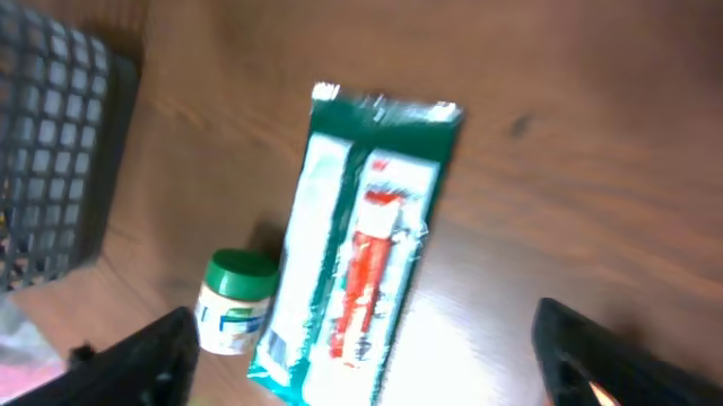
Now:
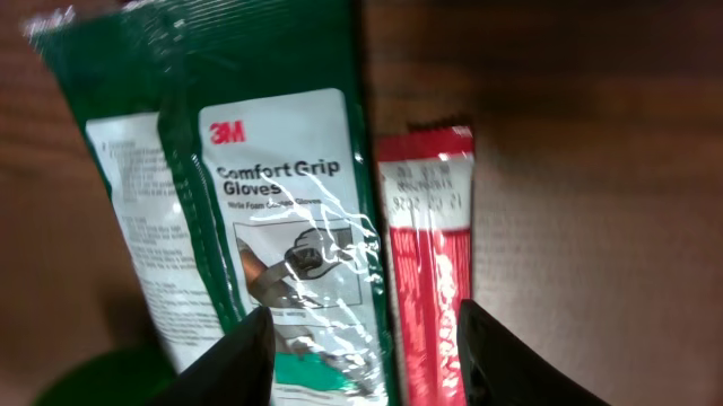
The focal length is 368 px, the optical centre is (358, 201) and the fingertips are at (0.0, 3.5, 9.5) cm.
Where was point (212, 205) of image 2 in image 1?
[354, 194]
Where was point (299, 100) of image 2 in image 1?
[416, 165]
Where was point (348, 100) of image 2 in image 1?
[436, 173]
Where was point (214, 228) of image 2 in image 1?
[348, 204]
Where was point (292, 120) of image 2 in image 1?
[409, 171]
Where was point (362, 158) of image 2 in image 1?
[430, 199]
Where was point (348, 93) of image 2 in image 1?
[438, 169]
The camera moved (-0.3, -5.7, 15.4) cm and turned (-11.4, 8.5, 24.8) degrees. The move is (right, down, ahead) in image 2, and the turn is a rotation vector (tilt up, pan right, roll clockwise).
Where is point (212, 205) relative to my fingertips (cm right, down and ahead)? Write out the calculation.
In image 1: (354, 194)
Lens distortion: small
With the camera's turn undone = (354, 194) rotated by (11.4, -8.5, -24.8) degrees = (281, 136)
Shift in x = 281 − 212 = 69 px
Pixels from centre = 281 − 358 = -77 px
Depth = (focal length × move right − pixels from centre × move ahead) / shift = (368 × (-0.3) − (-77) × 15.4) / 69 = (-110.4 − (-1185.8)) / 69 = 1075.4 / 69 = 15.6 cm
Right of the camera = (x − centre x) × depth / focal length = (212 − 358) × 15.6 / 368 = -6.2 cm
Down from the camera = (y − centre y) × depth / focal length = (205 − 201) × 15.6 / 368 = 0.2 cm
Offset = (right, down, depth) − fingertips = (-6.2, 0.2, 15.6) − (0.0, 3.5, 9.5) = (-6.2, -3.3, 6.1) cm
Between the fingers? no
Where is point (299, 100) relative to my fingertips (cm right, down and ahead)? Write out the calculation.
In image 1: (416, 165)
Lens distortion: small
With the camera's turn undone = (416, 165) rotated by (11.4, -8.5, -24.8) degrees = (327, 81)
Shift in x = 327 − 299 = 28 px
Pixels from centre = 327 − 358 = -31 px
Depth = (focal length × move right − pixels from centre × move ahead) / shift = (368 × (-0.3) − (-31) × 15.4) / 28 = (-110.4 − (-477.4)) / 28 = 367 / 28 = 13.1 cm
Right of the camera = (x − centre x) × depth / focal length = (299 − 358) × 13.1 / 368 = -2.1 cm
Down from the camera = (y − centre y) × depth / focal length = (100 − 201) × 13.1 / 368 = -3.6 cm
Offset = (right, down, depth) − fingertips = (-2.1, -3.6, 13.1) − (0.0, 3.5, 9.5) = (-2.1, -7.1, 3.6) cm
Between the fingers? no
